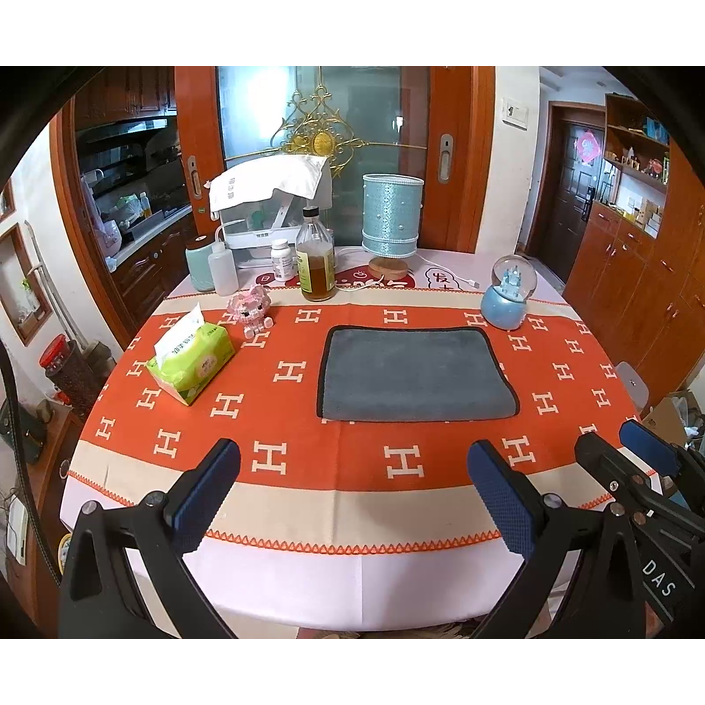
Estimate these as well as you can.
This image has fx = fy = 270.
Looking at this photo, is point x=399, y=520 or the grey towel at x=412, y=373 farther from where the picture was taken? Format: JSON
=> {"result": "grey towel at x=412, y=373"}
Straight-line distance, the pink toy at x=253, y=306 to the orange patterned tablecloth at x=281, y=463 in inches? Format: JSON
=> {"result_in": 11}
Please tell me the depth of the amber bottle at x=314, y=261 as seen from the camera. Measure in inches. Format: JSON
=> {"result_in": 19}
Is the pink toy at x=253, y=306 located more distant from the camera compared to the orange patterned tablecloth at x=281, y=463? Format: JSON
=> {"result": true}
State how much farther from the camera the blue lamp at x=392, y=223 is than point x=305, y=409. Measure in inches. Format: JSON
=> {"result_in": 5}
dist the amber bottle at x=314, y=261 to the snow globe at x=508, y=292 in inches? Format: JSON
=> {"result_in": 15}
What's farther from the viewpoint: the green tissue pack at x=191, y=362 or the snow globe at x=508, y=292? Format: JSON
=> {"result": "snow globe"}
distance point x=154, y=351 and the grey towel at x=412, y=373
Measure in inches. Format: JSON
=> {"result_in": 20}
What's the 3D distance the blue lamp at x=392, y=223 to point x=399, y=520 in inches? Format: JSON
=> {"result_in": 21}
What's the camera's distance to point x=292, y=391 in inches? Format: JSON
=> {"result_in": 16}
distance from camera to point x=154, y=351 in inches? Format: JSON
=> {"result_in": 18}
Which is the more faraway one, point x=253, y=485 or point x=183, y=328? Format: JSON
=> {"result": "point x=183, y=328"}
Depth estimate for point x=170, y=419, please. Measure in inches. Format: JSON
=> {"result_in": 14}
